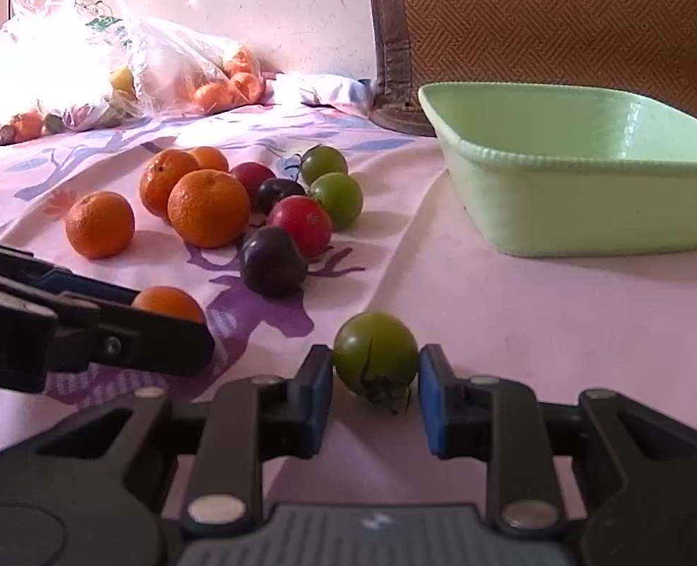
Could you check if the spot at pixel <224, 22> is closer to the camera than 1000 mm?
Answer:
Yes
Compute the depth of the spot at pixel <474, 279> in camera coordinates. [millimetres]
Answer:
About 222 mm
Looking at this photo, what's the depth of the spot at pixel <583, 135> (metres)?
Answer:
About 0.335 m
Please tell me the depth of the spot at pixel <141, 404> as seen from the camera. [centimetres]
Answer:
About 9.0 cm
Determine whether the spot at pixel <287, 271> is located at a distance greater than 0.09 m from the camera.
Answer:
Yes
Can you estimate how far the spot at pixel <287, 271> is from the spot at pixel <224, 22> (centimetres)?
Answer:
About 45.8 cm
